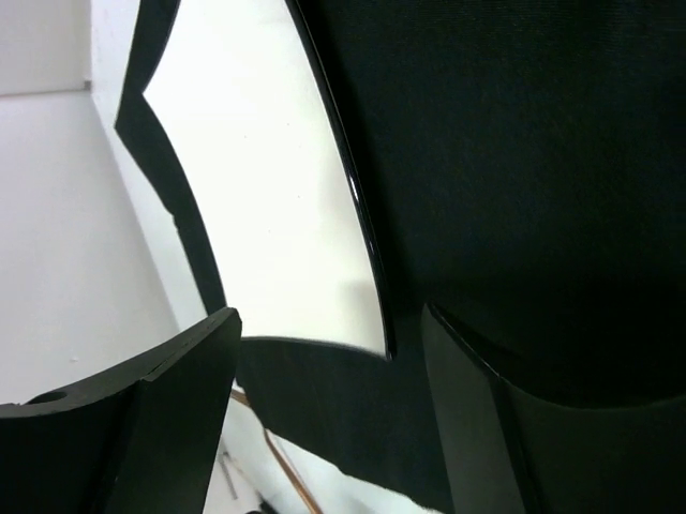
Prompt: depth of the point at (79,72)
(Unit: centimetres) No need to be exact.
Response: The depth of the point at (79,72) is 65 cm.

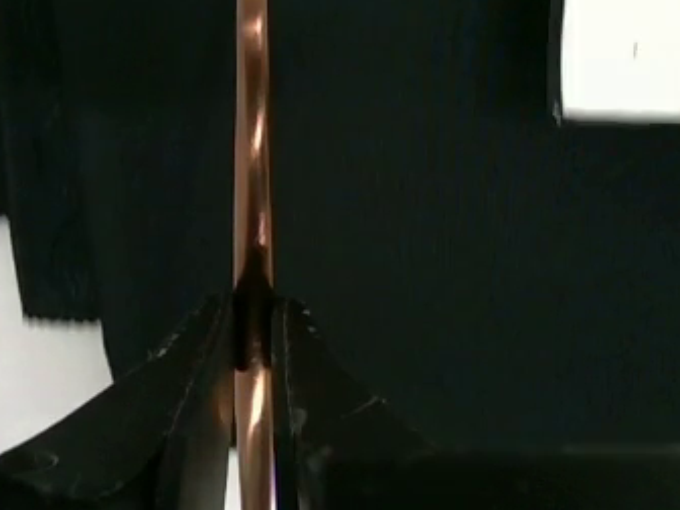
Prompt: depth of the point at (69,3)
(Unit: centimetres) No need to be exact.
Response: The depth of the point at (69,3) is 20 cm.

